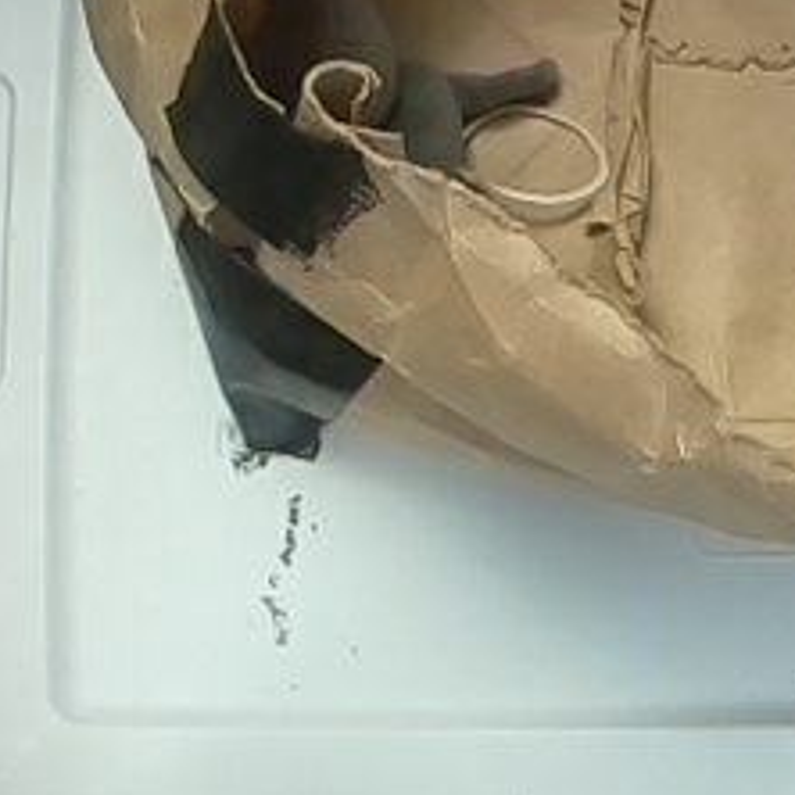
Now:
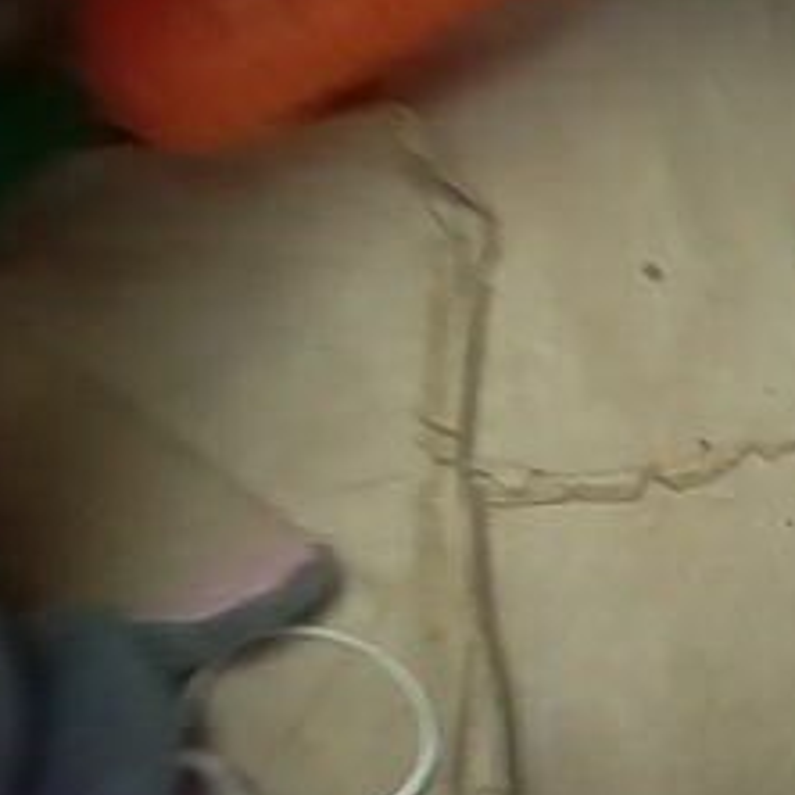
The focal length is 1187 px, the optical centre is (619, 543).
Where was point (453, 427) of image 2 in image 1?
[640, 7]
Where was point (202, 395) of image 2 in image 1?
out of view
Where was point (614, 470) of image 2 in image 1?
[730, 52]
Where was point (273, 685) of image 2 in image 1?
[511, 143]
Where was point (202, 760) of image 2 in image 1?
[466, 173]
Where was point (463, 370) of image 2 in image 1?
out of view
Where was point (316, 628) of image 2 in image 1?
[543, 110]
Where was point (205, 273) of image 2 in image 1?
out of view
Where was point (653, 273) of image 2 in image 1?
out of view
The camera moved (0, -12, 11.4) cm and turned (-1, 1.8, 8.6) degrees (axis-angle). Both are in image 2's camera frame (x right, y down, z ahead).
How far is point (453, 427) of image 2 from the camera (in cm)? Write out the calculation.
Match in image 1: (640, 7)
Lens distortion: small
Corrected for the turn = (640, 7) rotated by (1, -1.8, -8.6) degrees = (520, -13)
Disparity in y = -13 - 427 = -440 px
Pixels from centre = -13 - 543 = -556 px
Depth = (focal length * move down - pixels from centre * move ahead) / disparity = (1187 * (-12) - (-556) * 11.4) / (-440) = (-14244 - (-6338.4)) / (-440) = -7905.6 / (-440) = 18.0 cm
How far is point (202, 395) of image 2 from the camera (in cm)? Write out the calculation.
Match in image 1: out of view, so can't triangulate
Estimated depth ~ 17.8 cm
